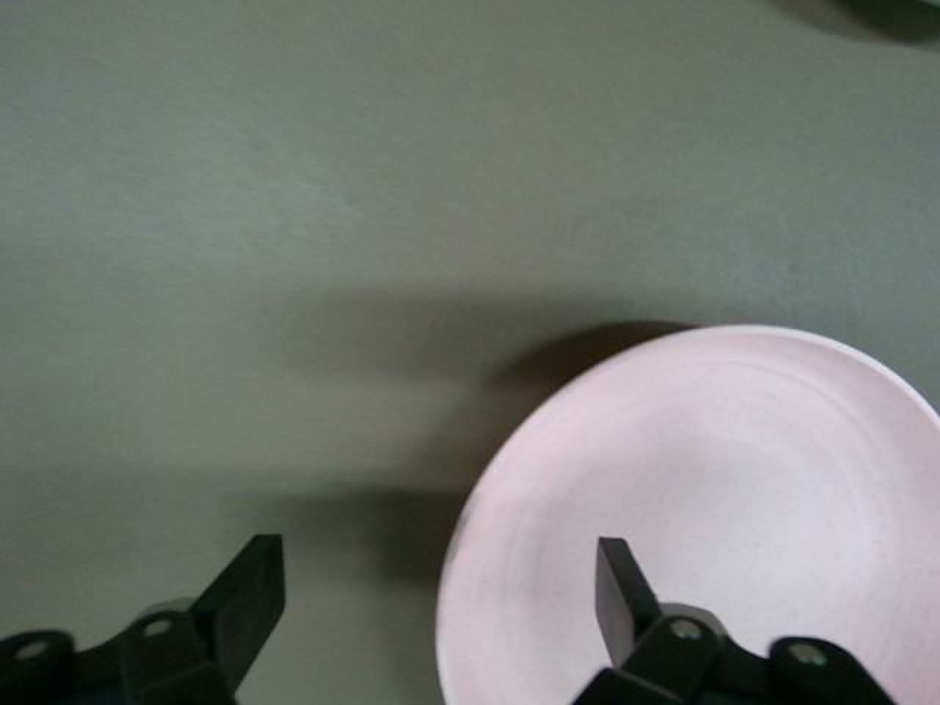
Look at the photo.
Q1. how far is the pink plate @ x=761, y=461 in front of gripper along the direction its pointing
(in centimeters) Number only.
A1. 5.6

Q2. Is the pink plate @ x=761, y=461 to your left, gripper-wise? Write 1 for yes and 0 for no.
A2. 0

